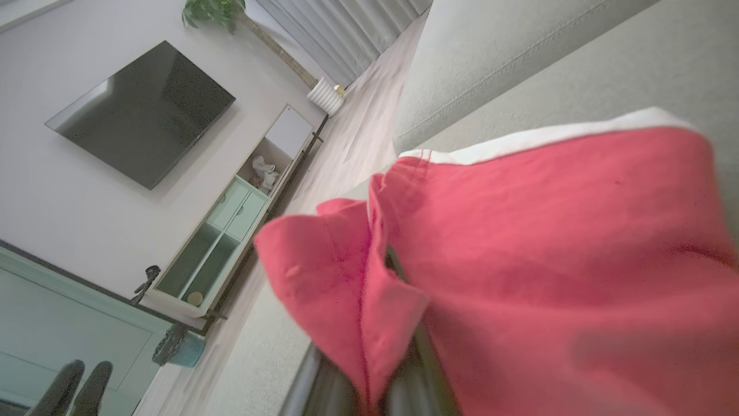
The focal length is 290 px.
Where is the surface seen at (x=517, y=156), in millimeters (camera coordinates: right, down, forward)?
(83, -42, 159)

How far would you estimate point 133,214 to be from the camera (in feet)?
6.53

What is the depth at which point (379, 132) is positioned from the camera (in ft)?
5.86

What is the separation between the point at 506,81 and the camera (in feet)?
1.37

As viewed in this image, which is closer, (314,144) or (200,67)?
(200,67)

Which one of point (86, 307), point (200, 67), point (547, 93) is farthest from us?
point (200, 67)

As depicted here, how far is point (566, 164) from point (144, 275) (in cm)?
247.6

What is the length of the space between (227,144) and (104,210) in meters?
1.10

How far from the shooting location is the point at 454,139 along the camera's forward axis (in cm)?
31.5

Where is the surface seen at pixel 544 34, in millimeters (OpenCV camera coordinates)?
(235, -266, 374)

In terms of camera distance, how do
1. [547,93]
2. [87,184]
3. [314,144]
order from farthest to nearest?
[314,144] > [87,184] > [547,93]

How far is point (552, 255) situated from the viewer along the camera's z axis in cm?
10.5

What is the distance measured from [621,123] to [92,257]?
2.54 m

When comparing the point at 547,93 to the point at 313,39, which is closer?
the point at 547,93

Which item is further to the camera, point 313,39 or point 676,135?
point 313,39

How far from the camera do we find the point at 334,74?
3.84 metres

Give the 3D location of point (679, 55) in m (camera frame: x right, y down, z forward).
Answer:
(0.188, -0.107, 0.160)

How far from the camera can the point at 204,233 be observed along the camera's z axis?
2041mm

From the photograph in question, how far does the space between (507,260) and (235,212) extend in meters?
2.31

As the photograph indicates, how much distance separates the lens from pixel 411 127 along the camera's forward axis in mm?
542

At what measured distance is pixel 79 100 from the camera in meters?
1.88

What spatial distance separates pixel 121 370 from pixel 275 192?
189.3 cm

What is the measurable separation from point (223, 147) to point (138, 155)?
26.72 inches
